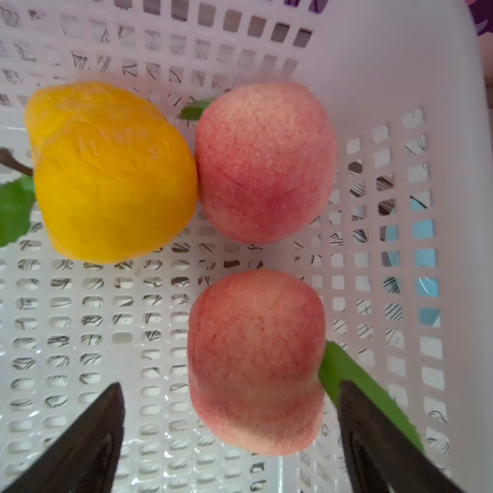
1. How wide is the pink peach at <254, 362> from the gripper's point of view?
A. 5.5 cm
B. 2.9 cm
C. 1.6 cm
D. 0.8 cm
A
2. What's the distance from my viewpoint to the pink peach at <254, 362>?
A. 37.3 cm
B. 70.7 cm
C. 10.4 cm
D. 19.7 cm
C
